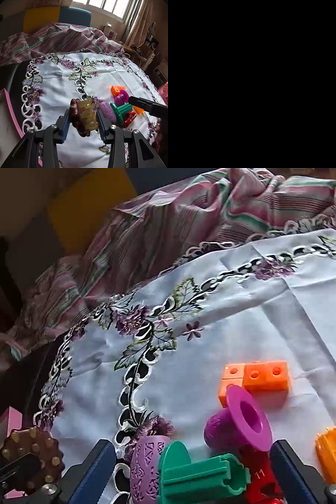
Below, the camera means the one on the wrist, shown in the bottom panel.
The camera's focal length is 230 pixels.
camera depth of the point at (154, 217) = 51 cm
viewer distance to the magenta flanged cup at (238, 423) = 14 cm
depth of the point at (78, 329) = 45 cm
the point at (131, 438) vs the point at (225, 247) nearer = the point at (131, 438)
